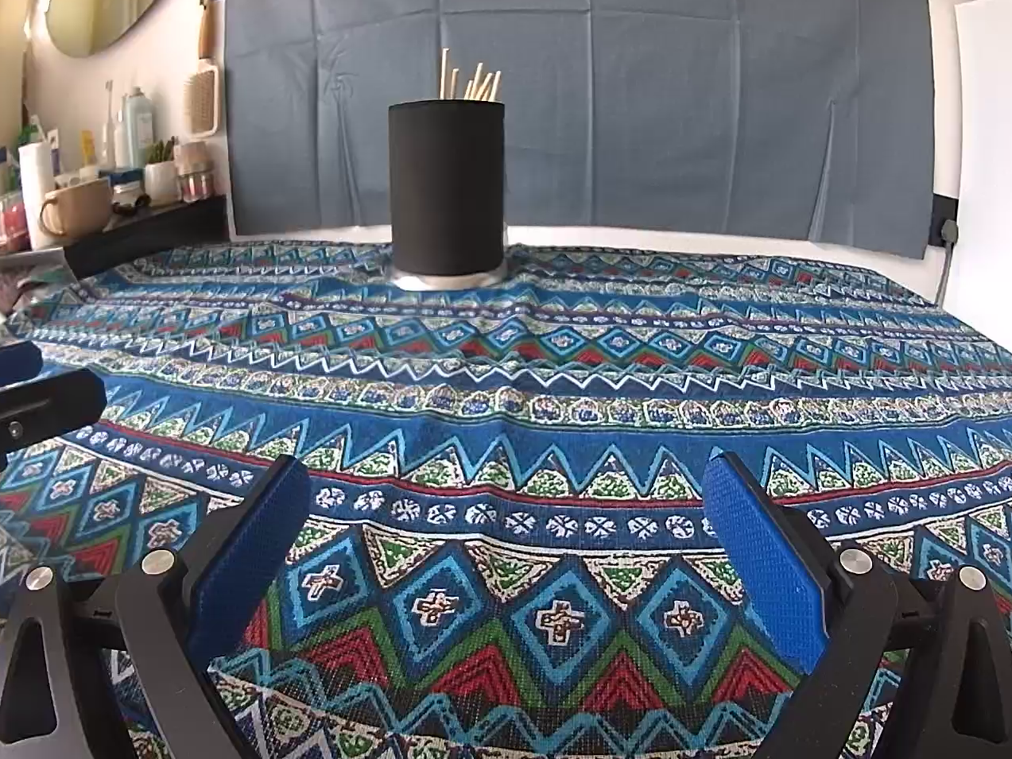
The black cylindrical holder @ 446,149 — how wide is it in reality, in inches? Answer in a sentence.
A grasp on the black cylindrical holder @ 446,149 requires a jaw opening of about 4 inches.
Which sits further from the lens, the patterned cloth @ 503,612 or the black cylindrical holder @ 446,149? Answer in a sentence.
Looking at the black cylindrical holder @ 446,149 and the patterned cloth @ 503,612, the one further back is the black cylindrical holder.
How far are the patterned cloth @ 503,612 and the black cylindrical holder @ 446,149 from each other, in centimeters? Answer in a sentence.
The patterned cloth @ 503,612 and the black cylindrical holder @ 446,149 are 35 centimeters apart.
